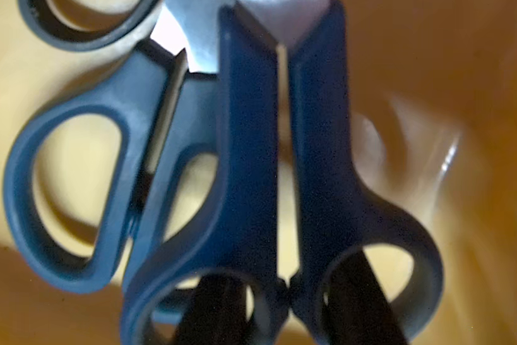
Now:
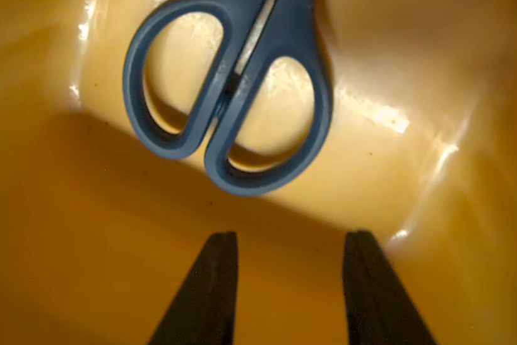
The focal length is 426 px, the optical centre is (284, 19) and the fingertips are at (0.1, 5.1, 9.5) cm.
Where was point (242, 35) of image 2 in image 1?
[144, 136]
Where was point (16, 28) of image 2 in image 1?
out of view
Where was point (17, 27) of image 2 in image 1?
out of view
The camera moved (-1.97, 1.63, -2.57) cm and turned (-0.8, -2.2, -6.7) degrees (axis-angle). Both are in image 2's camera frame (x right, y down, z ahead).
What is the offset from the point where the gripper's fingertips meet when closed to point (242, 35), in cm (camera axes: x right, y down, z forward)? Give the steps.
In image 1: (144, 136)
Lens distortion: small
With the camera's turn undone = (144, 136) rotated by (0.8, 2.2, 6.7) degrees = (150, 112)
Disparity in x = 150 − 242 = -92 px
Pixels from centre = 150 − 284 = -134 px
Depth = (focal length × move right − pixels from centre × move ahead) ÷ disparity = (426 × (-1.97) − (-134) × (-2.57)) ÷ (-92) = (-839.22 − 344.38) ÷ (-92) = -1183.6 ÷ (-92) = 12.9 cm
Right of the camera = (x − centre x) × depth ÷ focal length = (242 − 284) × 12.9 ÷ 426 = -1.3 cm
Down from the camera = (y − centre y) × depth ÷ focal length = (35 − 19) × 12.9 ÷ 426 = 0.5 cm
From the fingertips = (right, down, depth) − fingertips = (-1.3, 0.5, 12.9) − (0.1, 5.1, 9.5) = (-1.4, -4.6, 3.4) cm
Would closing now pinch that exact spot? no
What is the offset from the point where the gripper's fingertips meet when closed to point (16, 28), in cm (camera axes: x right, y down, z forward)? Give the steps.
In image 1: out of view, so can't triangulate
Depth ≈ 12.3 cm
Right of the camera = (x − centre x) × depth ÷ focal length = (16 − 284) × 12.3 ÷ 426 = -7.7 cm
Down from the camera = (y − centre y) × depth ÷ focal length = (28 − 19) × 12.3 ÷ 426 = 0.3 cm
From the fingertips = (right, down, depth) − fingertips = (-7.7, 0.3, 12.3) − (0.1, 5.1, 9.5) = (-7.8, -4.8, 2.8) cm
Would closing now pinch that exact spot? no
